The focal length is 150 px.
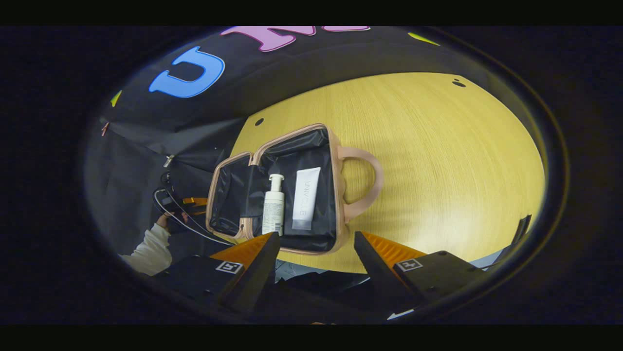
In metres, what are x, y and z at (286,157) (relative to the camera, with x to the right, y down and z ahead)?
(-0.069, -0.092, 0.397)

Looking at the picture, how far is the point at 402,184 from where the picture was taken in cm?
23.9

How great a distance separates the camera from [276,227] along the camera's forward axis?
31.7 centimetres

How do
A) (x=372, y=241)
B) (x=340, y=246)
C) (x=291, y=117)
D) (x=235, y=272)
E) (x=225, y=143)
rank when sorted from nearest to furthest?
(x=235, y=272)
(x=372, y=241)
(x=340, y=246)
(x=291, y=117)
(x=225, y=143)

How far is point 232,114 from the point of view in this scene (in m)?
0.560

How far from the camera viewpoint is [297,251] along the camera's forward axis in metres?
0.249

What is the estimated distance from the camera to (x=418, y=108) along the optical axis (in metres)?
0.239

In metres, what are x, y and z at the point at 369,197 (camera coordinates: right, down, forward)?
(0.103, 0.021, 0.249)

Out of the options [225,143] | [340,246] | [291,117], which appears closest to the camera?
[340,246]

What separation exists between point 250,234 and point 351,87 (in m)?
0.608

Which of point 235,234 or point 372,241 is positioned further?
point 235,234

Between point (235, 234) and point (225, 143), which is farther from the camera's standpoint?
point (225, 143)

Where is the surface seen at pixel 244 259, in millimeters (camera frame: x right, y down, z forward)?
(-49, 60, 87)

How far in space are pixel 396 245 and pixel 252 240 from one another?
13.2cm

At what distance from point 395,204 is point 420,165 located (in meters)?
0.105

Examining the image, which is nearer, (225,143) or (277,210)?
(277,210)

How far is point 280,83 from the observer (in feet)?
1.415

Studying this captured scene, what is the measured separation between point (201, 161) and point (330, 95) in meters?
0.794

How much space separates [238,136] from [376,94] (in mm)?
734

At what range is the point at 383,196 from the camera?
0.831ft

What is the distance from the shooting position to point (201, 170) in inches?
28.21

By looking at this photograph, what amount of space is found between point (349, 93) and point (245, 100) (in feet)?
1.592

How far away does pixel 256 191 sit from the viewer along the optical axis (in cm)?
35.8
